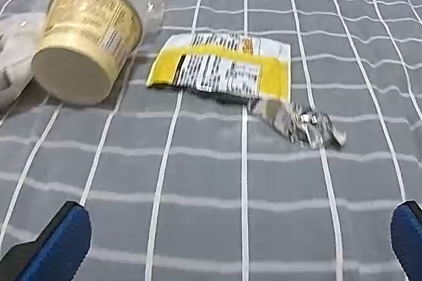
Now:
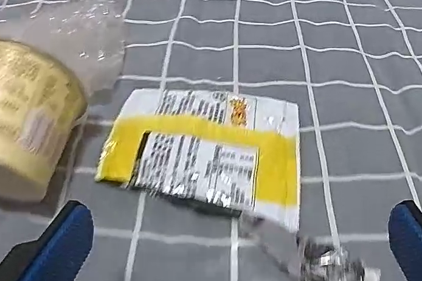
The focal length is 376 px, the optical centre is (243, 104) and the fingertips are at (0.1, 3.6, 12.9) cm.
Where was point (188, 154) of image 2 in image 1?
[213, 65]
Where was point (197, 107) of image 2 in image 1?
[218, 41]
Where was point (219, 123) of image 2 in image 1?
[234, 50]
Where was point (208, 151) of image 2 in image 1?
[227, 64]
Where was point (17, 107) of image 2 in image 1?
[100, 24]
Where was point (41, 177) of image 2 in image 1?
[111, 75]
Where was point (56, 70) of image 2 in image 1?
[125, 7]
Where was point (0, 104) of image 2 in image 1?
[88, 21]
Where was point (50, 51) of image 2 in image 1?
out of view
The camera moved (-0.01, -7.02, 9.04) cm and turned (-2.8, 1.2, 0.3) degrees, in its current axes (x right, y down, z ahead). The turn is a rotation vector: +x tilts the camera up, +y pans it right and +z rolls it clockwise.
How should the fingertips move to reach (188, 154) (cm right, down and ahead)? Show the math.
Same point in image 1: (213, 65)
Lens distortion: small
Without the rotation = (213, 65) rotated by (2.8, -1.2, -0.3) degrees = (205, 46)
Parallax in y = 46 - 154 = -108 px
Pixels from centre = 46 - 104 = -58 px
Depth = (focal length * move down - pixels from centre * move ahead) / parallax = (376 * (-7.02) - (-58) * 9.04) / (-108) = (-2639.52 - (-524.32)) / (-108) = -2115.2 / (-108) = 19.6 cm
Right of the camera = (x - centre x) * depth / focal length = (188 - 243) * 19.6 / 376 = -2.9 cm
Down from the camera = (y - centre y) * depth / focal length = (154 - 104) * 19.6 / 376 = 2.6 cm
From the fingertips = (right, down, depth) - fingertips = (-2.9, 2.6, 19.6) - (0.1, 3.6, 12.9) = (-3.0, -1.0, 6.7) cm
Between the fingers? no
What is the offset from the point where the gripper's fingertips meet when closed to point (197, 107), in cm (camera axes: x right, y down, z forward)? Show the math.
Same point in image 1: (218, 41)
Lens distortion: small
Without the rotation = (218, 41) rotated by (2.8, -1.2, -0.3) degrees = (209, 22)
Parallax in y = 22 - 107 = -85 px
Pixels from centre = 22 - 104 = -82 px
Depth = (focal length * move down - pixels from centre * move ahead) / parallax = (376 * (-7.02) - (-82) * 9.04) / (-85) = (-2639.52 - (-741.28)) / (-85) = -1898.24 / (-85) = 22.3 cm
Right of the camera = (x - centre x) * depth / focal length = (197 - 243) * 22.3 / 376 = -2.7 cm
Down from the camera = (y - centre y) * depth / focal length = (107 - 104) * 22.3 / 376 = 0.2 cm
From the fingertips = (right, down, depth) - fingertips = (-2.7, 0.2, 22.3) - (0.1, 3.6, 12.9) = (-2.8, -3.4, 9.4) cm
Between the fingers? no
